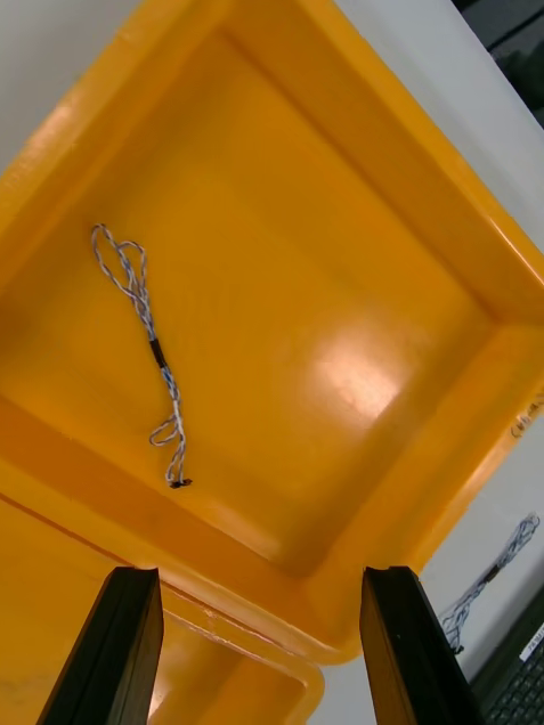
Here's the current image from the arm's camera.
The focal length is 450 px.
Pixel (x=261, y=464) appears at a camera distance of 33.3 centimeters.
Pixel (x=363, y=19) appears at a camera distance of 29.9 centimeters.
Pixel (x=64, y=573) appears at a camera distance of 30.4 centimeters.
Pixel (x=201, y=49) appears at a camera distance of 26.7 centimeters.
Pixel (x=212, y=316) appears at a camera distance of 30.4 centimeters.
